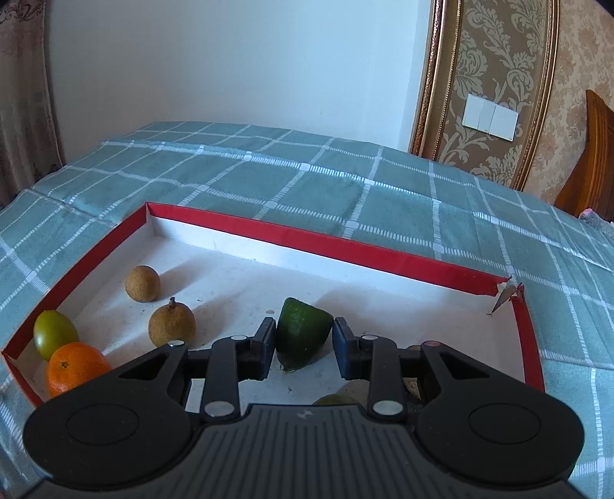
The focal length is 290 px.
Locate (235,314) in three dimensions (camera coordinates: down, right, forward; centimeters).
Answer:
(4.0, -4.6, 18.6)

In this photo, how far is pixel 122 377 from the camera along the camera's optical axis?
0.06 m

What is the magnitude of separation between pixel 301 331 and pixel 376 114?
2.415ft

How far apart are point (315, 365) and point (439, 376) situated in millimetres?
106

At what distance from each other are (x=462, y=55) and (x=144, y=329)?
2.621 feet

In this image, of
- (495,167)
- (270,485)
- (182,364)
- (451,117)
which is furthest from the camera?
(495,167)

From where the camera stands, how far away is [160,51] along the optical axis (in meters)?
0.60

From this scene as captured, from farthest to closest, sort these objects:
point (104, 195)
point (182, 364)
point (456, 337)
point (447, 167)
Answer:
point (447, 167)
point (104, 195)
point (456, 337)
point (182, 364)

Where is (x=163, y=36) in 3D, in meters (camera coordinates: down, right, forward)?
(-0.631, -0.405, 0.569)

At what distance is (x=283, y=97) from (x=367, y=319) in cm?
69.4

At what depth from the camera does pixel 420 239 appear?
0.28 metres

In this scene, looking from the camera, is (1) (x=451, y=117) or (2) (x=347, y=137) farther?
(2) (x=347, y=137)

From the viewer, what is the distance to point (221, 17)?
54.5cm

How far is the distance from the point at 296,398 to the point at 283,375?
0.054 feet

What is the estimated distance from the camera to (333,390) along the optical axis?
0.496ft

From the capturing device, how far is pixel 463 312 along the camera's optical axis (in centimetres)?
19.5

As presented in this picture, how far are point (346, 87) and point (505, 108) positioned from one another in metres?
0.45

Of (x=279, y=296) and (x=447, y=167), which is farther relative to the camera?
(x=447, y=167)

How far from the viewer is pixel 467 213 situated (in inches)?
12.91

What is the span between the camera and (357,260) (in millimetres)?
206

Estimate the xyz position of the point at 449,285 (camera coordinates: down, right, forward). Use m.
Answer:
(0.022, 0.108, 0.194)

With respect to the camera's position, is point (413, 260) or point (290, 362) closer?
point (290, 362)

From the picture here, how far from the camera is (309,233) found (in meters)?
0.21
